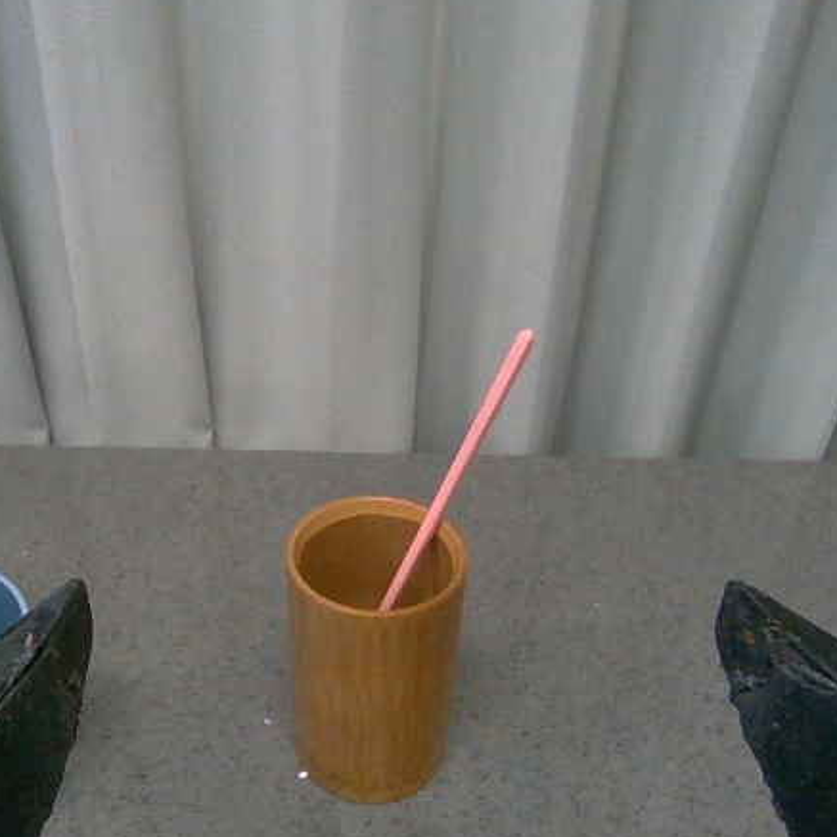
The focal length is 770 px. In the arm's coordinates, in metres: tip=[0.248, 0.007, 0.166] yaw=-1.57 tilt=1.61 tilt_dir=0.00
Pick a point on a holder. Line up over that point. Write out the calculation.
Holder: pixel (378, 659)
Spot straight below the gripper: below the picture
Error right in the picture ≈ 0.009 m
Error up in the picture ≈ 0.160 m
Picture right, in the arm's axes = (cos(yaw), sin(yaw)) = (cos(-1.57), sin(-1.57)) = (0.001, -1.000)
Picture up, in the arm's axes = (-sin(yaw), cos(yaw)) = (1.000, 0.001)
Move = error right × picture right + error up × picture up = 0.009 × (0.001, -1.000) + 0.160 × (1.000, 0.001) = (0.160, -0.009) m
New position = tip + move = (0.248, 0.007) + (0.160, -0.009) = (0.408, -0.002) m
Length of the move = √(0.160² + (-0.009)²) = 0.160 m
Lined up to begin with (within 0.02 m)? 0.160 ≥ 0.02, so no
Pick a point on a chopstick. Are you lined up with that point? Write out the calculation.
Chopstick: pixel (464, 462)
Spot straight below the gripper: below the picture
Error right in the picture ≈ 0.051 m
Error up in the picture ≈ 0.223 m
Picture right, in the arm's axes = (cos(yaw), sin(yaw)) = (cos(-1.57), sin(-1.57)) = (0.001, -1.000)
Picture up, in the arm's axes = (-sin(yaw), cos(yaw)) = (1.000, 0.001)
Move = error right × picture right + error up × picture up = 0.051 × (0.001, -1.000) + 0.223 × (1.000, 0.001) = (0.223, -0.051) m
New position = tip + move = (0.248, 0.007) + (0.223, -0.051) = (0.471, -0.044) m
Length of the move = √(0.223² + (-0.051)²) = 0.229 m
Lined up (within 0.02 m)? 0.229 ≥ 0.02, so no
